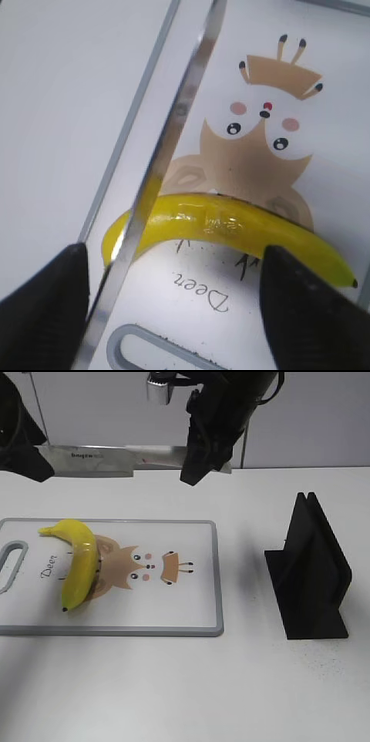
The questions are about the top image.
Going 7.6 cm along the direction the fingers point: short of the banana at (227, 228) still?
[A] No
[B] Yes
B
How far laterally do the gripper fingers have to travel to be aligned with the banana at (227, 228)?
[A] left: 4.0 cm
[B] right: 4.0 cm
B
